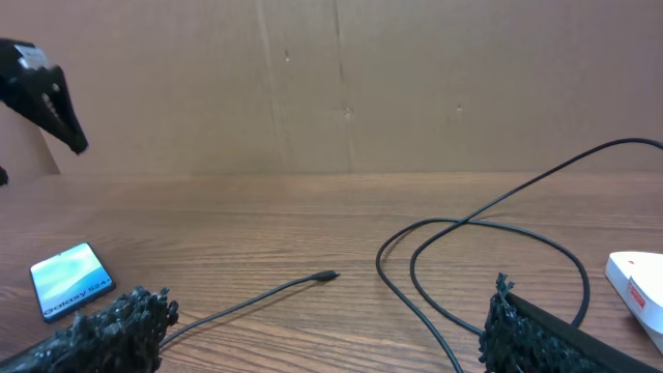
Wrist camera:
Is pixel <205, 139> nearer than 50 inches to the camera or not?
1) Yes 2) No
1
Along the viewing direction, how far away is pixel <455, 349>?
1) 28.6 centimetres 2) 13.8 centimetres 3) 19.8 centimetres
1
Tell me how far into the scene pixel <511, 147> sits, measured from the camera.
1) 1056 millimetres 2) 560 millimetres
2
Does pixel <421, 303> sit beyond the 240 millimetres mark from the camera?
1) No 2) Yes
2
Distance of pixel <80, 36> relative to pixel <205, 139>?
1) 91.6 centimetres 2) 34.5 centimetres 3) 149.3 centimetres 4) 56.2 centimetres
2
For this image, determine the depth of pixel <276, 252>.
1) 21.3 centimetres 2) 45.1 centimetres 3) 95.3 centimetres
2
